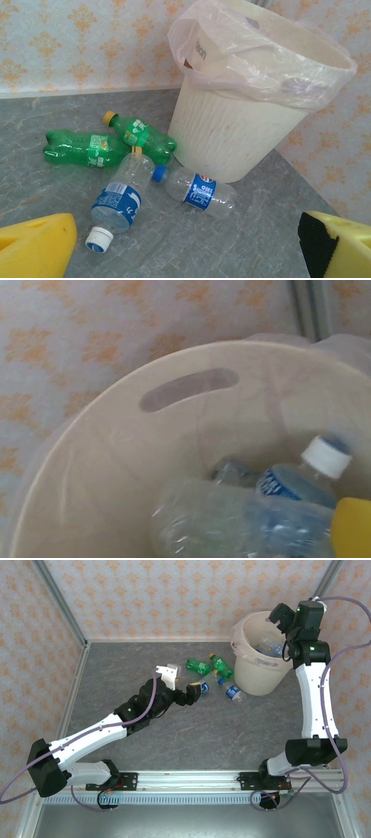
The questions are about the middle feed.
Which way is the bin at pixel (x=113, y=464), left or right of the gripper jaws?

left

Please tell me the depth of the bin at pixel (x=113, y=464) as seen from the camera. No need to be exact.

13 inches

